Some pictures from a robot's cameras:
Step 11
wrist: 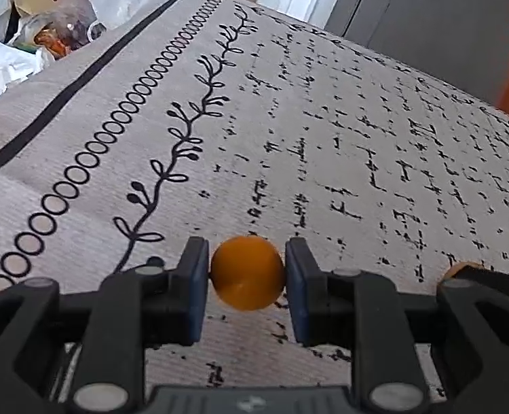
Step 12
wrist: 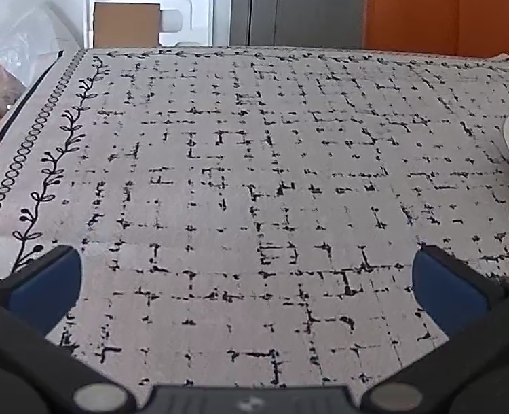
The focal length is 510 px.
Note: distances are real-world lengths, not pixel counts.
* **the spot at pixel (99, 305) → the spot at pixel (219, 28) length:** 165.9 centimeters
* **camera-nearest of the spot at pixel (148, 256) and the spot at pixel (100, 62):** the spot at pixel (148, 256)
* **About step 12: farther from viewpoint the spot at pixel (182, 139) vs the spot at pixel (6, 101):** the spot at pixel (6, 101)
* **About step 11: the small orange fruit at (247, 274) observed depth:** 13.6 centimeters
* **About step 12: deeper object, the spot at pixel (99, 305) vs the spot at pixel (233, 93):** the spot at pixel (233, 93)
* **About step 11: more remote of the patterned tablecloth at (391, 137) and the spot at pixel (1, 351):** the patterned tablecloth at (391, 137)
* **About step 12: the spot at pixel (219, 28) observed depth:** 177.3 centimeters
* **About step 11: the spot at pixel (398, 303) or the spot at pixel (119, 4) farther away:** the spot at pixel (119, 4)
